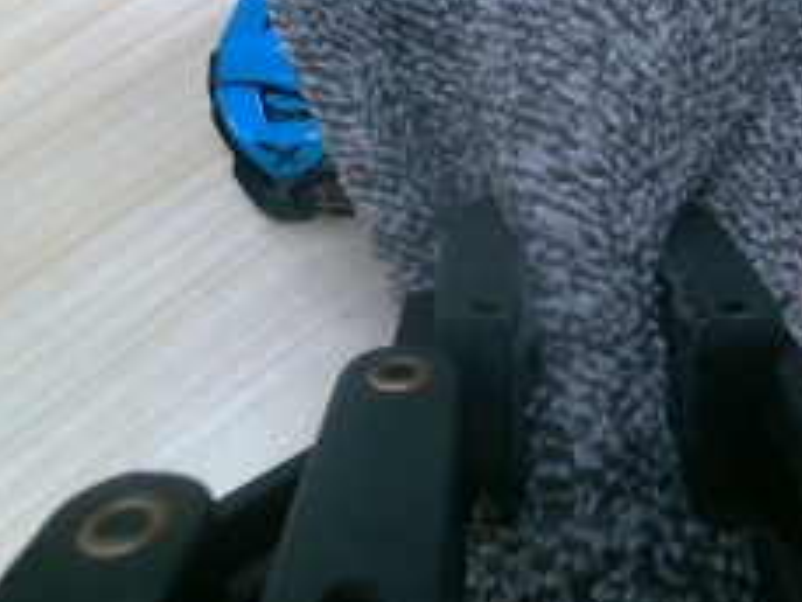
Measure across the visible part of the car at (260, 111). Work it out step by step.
Real size: about 5.1 cm
Edge pixels: (226, 25), (303, 220)
Apparent size = sqrt((303 - 226)^2 + (220 - 25)^2) = 210 px
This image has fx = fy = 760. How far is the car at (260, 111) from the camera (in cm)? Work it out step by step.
Depth = focal length * real size / apparent size = 760 * 5.1 / 210 = 18.5 cm
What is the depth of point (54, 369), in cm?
16.4
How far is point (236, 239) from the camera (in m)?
0.178
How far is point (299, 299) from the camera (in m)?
0.174
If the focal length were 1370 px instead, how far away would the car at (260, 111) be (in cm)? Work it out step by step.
Depth = focal length * real size / apparent size = 1370 * 5.1 / 210 = 33.3 cm
